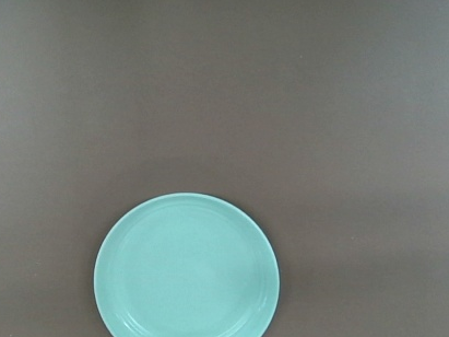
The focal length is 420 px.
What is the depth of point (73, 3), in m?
0.450
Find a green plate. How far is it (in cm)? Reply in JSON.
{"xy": [187, 283], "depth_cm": 47.3}
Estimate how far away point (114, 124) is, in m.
0.462
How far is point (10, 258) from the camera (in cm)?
49.0
